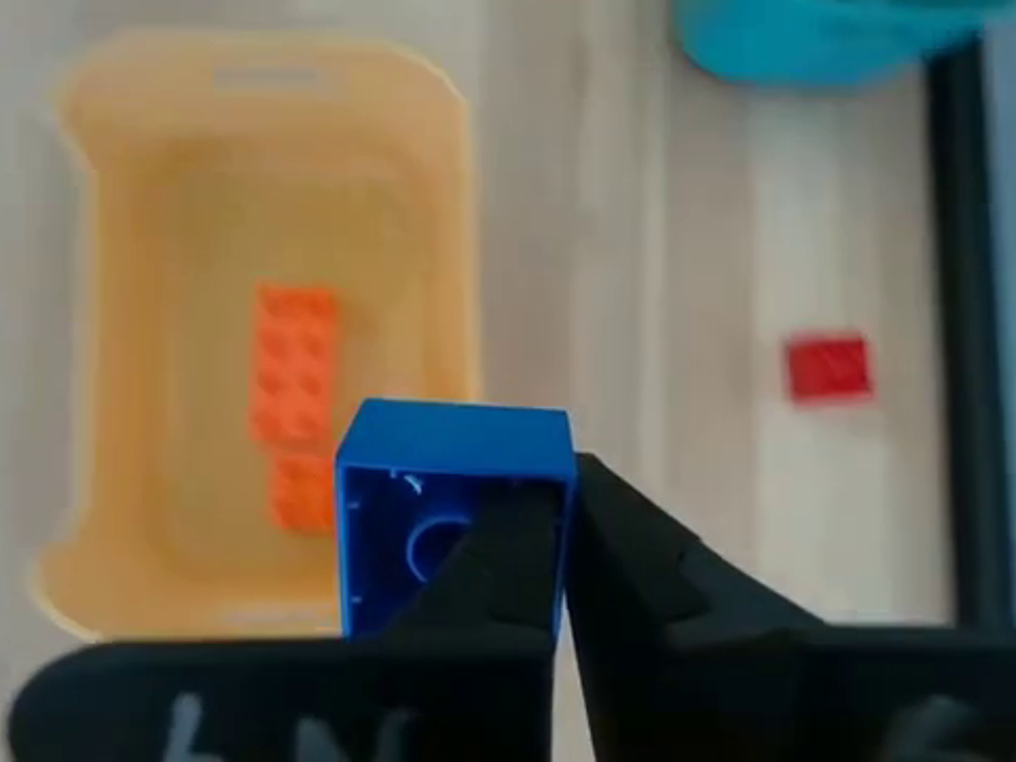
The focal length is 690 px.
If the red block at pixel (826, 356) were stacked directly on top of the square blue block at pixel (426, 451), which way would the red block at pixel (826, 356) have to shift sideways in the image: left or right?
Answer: Left
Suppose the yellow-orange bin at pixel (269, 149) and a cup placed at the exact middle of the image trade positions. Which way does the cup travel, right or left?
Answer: Left
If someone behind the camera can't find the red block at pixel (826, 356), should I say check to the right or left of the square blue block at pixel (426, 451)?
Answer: Right
